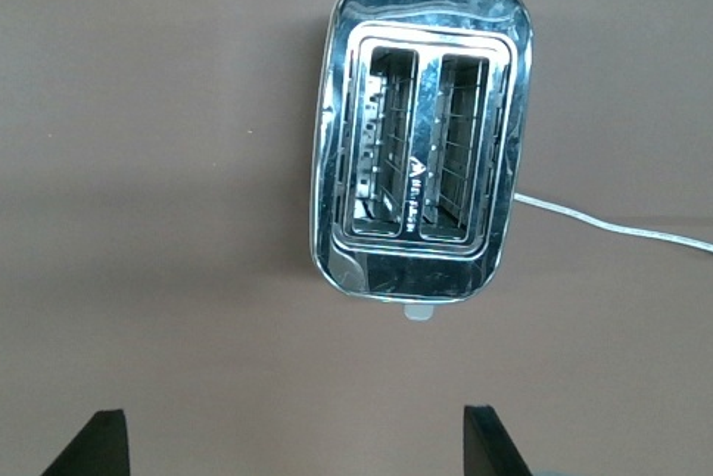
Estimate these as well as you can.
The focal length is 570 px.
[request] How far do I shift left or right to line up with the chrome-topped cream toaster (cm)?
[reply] Right: 7.8 cm
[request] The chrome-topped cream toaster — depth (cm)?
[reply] 42.3 cm
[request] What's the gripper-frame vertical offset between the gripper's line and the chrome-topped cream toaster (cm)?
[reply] Up: 8.5 cm
